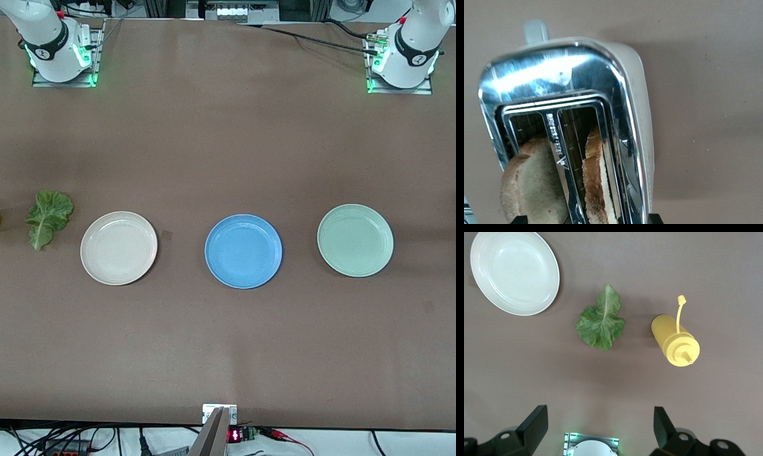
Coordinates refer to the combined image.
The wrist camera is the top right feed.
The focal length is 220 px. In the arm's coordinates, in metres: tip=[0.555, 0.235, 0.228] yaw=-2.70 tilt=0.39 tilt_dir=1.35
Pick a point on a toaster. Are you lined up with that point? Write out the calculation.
Toaster: pixel (567, 67)
Spot straight below the gripper: (595, 206)
Offset right in the image ~ -0.029 m
Offset up in the image ~ 0.104 m
Image right, in the arm's axes = (cos(yaw), sin(yaw)) = (cos(-2.70), sin(-2.70)) = (-0.904, -0.427)
Image up, in the arm's axes = (-sin(yaw), cos(yaw)) = (0.427, -0.904)
Move = offset right * image right + offset up * image up = -0.029 * (-0.904, -0.427) + 0.104 * (0.427, -0.904) = (0.071, -0.082) m
New position = tip + move = (0.555, 0.235) + (0.071, -0.082) = (0.626, 0.153) m
Distance to move = sqrt(0.071**2 + (-0.082)**2) = 0.108 m
Lined up (within 0.02 m)? 0.108 >= 0.02, so no
